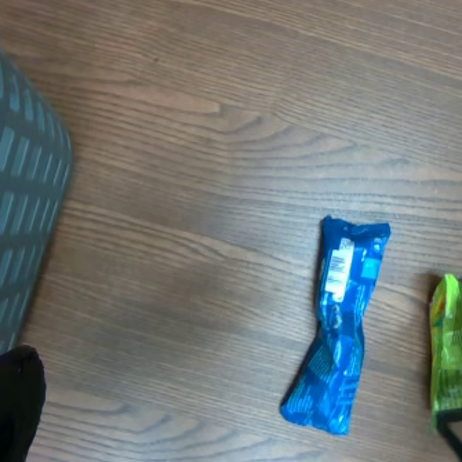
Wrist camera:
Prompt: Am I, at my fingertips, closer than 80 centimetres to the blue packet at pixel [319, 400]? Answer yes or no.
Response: yes

